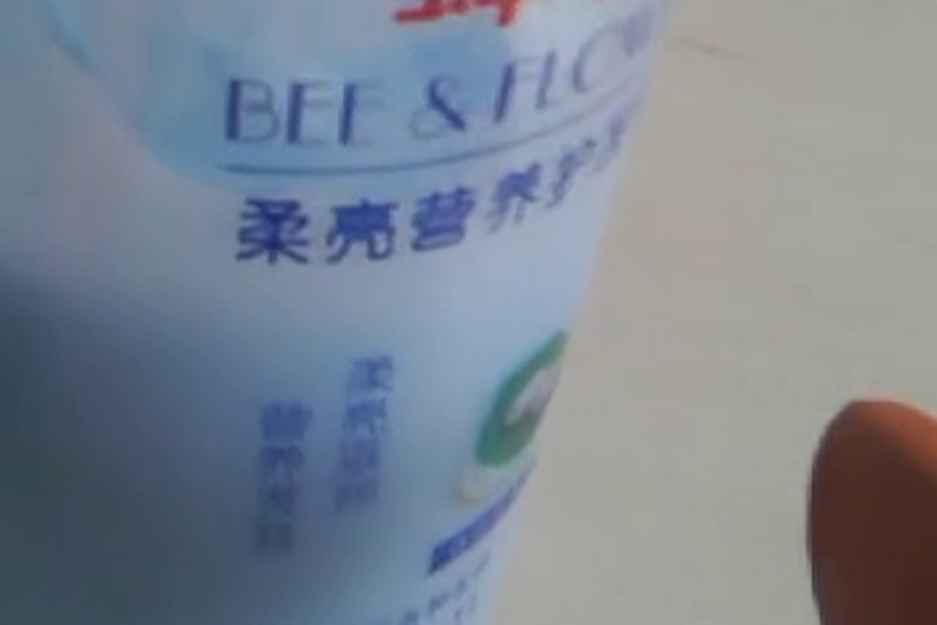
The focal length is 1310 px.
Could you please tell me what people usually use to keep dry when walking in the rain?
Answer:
An umbrella or raincoat
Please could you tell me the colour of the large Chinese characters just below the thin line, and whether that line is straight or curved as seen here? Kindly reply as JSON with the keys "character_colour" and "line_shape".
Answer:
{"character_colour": "blue", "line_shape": "curved"}
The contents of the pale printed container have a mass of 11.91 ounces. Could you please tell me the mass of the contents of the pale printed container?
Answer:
11.91 ounces
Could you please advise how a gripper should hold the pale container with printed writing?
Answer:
Gently, around its sides
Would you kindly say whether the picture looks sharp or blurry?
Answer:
Rather blurry
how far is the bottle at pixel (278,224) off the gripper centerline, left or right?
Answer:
0.003 m left
